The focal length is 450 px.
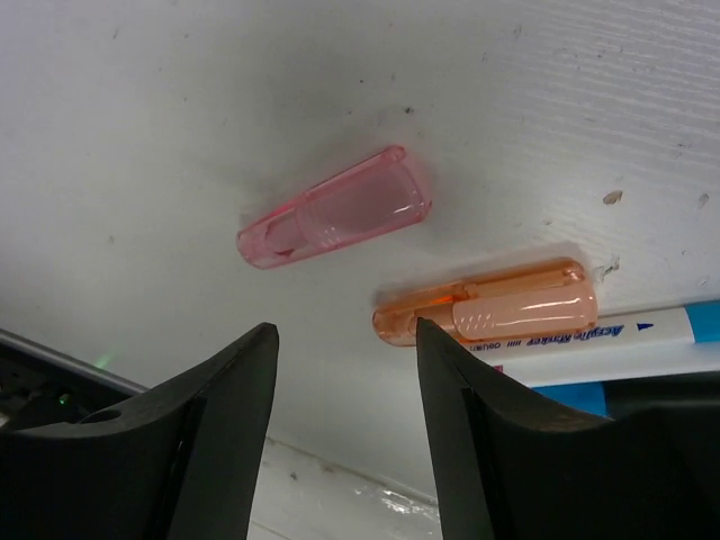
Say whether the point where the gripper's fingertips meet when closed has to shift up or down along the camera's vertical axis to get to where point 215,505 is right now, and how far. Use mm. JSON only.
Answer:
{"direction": "down", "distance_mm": 26}

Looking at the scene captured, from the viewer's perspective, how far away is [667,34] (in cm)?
11.5

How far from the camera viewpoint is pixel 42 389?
296 mm

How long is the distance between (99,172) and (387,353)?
155 mm

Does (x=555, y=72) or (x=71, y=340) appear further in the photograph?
(x=71, y=340)

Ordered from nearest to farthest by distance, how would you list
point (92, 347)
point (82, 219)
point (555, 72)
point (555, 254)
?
point (555, 72)
point (555, 254)
point (82, 219)
point (92, 347)

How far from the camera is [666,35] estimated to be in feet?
0.379

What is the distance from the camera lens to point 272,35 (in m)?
0.144

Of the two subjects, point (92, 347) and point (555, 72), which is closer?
point (555, 72)

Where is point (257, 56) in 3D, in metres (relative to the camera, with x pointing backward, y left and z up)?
(-0.149, 0.036, 0.073)

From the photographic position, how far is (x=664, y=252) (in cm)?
14.6

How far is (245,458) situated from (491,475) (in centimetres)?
6.6

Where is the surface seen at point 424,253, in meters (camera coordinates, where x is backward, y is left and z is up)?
(-0.173, -0.024, 0.008)

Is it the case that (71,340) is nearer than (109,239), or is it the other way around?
(109,239)

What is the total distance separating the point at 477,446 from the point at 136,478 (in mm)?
49

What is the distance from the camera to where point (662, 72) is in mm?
120

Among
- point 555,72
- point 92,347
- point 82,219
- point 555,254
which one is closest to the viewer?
point 555,72

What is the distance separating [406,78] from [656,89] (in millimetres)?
71

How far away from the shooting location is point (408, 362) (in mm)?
208

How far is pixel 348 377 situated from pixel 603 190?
0.471ft

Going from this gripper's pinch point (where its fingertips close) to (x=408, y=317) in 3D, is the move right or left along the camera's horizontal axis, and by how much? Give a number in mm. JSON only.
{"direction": "right", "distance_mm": 24}

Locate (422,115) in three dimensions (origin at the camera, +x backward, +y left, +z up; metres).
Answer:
(-0.144, -0.020, 0.051)

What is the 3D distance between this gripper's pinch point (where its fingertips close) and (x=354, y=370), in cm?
7.8

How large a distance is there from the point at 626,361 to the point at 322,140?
0.138 meters

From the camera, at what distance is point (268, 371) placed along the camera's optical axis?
0.132m

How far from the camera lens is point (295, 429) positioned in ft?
0.873

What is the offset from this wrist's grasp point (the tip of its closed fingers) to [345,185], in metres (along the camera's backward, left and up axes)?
(-0.007, 0.001, 0.050)
